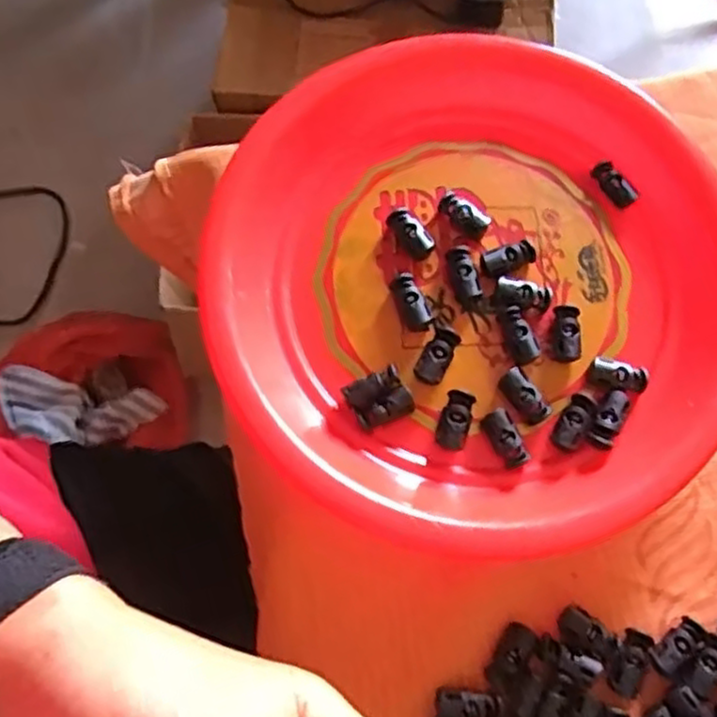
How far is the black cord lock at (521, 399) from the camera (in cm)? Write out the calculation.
Opposite edges: (505, 373), (543, 421)
True size ≈ 2.9 cm
Size in pixels = √((543 - 505)² + (421 - 373)²) = 61 px
Focal length ≈ 730 px
Distance = focal length × true size / size in pixels = 730 × 2.9 / 61 = 34.7 cm
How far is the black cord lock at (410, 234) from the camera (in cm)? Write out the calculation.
Opposite edges: (390, 212), (429, 256)
True size ≈ 2.9 cm
Size in pixels = √((429 - 390)² + (256 - 212)²) = 59 px
Distance = focal length × true size / size in pixels = 730 × 2.9 / 59 = 35.9 cm
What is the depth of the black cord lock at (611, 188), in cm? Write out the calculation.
Opposite edges: (596, 164), (632, 204)
True size ≈ 2.9 cm
Size in pixels = √((632 - 596)² + (204 - 164)²) = 54 px
Distance = focal length × true size / size in pixels = 730 × 2.9 / 54 = 39.2 cm
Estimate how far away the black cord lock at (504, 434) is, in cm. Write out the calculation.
Opposite edges: (489, 412), (520, 466)
True size ≈ 2.9 cm
Size in pixels = √((520 - 489)² + (466 - 412)²) = 62 px
Distance = focal length × true size / size in pixels = 730 × 2.9 / 62 = 34.1 cm
